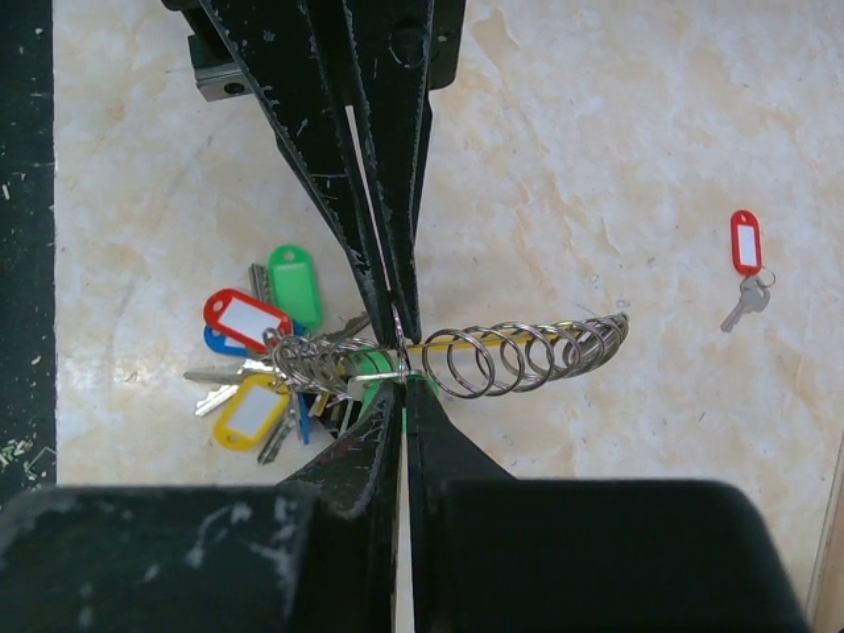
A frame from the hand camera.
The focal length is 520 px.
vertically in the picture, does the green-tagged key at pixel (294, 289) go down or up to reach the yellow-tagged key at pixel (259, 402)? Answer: Down
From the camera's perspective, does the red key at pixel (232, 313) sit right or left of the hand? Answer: Left
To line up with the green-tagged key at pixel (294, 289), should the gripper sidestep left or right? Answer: Left
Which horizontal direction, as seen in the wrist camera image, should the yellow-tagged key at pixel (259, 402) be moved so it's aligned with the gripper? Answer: Right
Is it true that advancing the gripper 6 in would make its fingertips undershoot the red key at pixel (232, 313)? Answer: No
